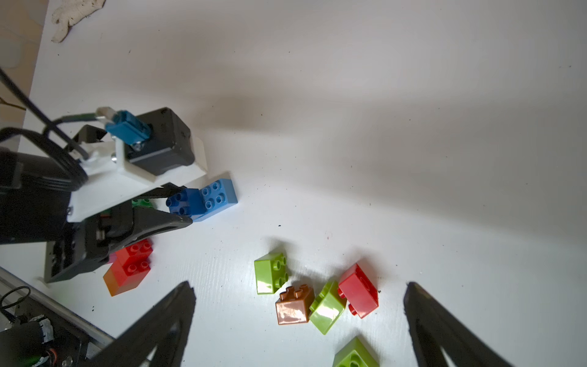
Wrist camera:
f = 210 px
Wrist image vertical direction from the tool axis for the green brick at <327, 307> ... down
approach-axis distance from the gripper tips to the green brick at <327, 307> ... 63 mm
the green brick at <327, 307> lateral displacement from the jaws ... 28 mm right
